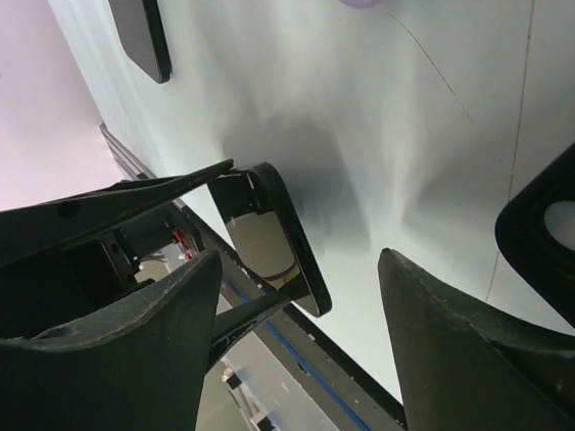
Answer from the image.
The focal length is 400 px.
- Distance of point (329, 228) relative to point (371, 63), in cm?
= 10.0
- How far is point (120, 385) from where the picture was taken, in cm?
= 6.7
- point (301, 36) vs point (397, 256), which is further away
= point (301, 36)
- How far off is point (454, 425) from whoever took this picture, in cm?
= 7.5
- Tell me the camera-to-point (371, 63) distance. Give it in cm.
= 13.5
